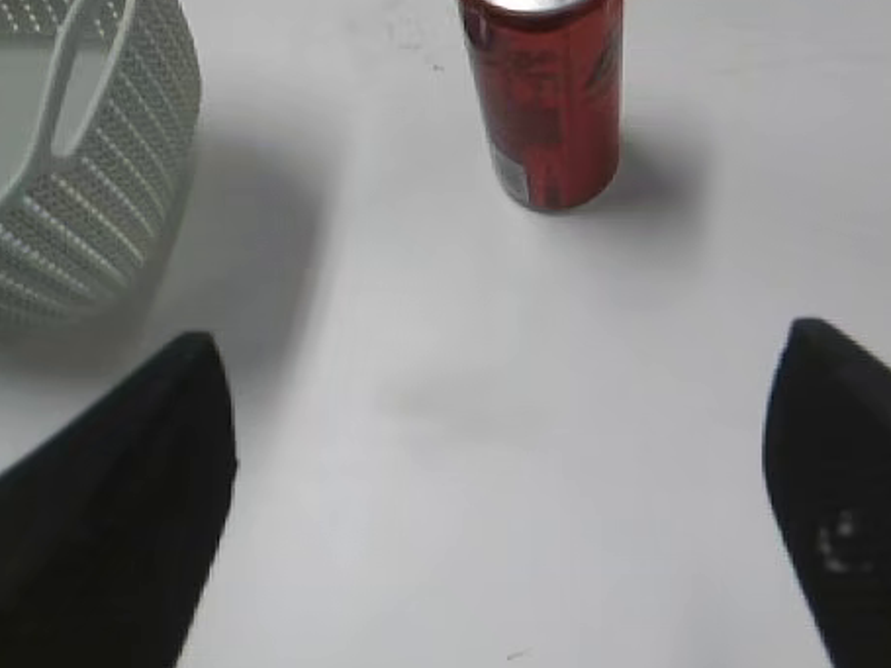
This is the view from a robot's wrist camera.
lateral correction for the basket @ (4, 32): left
the basket @ (4, 32) distance along gripper axis (millimetres): 297
